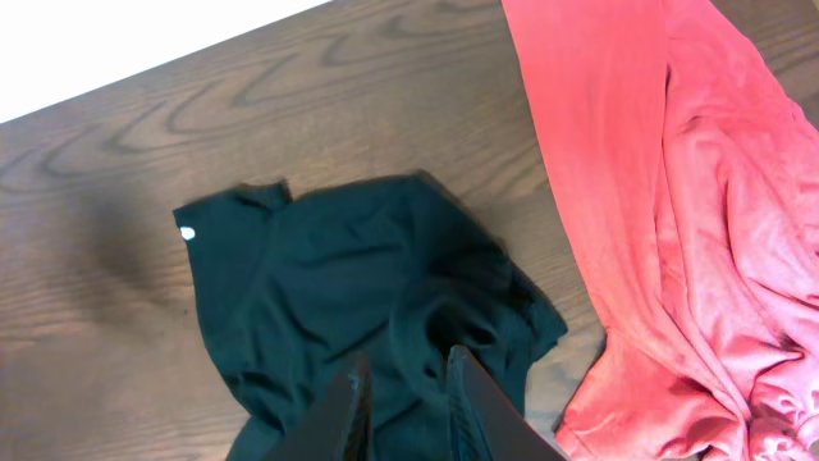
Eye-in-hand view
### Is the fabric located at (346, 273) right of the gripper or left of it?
left

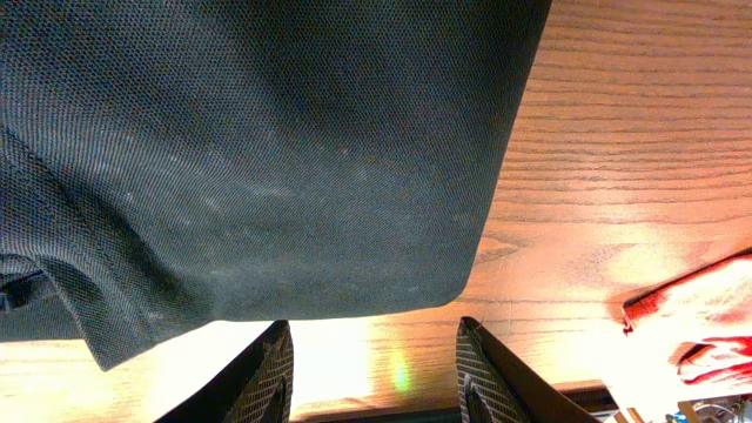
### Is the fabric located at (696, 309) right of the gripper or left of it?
right

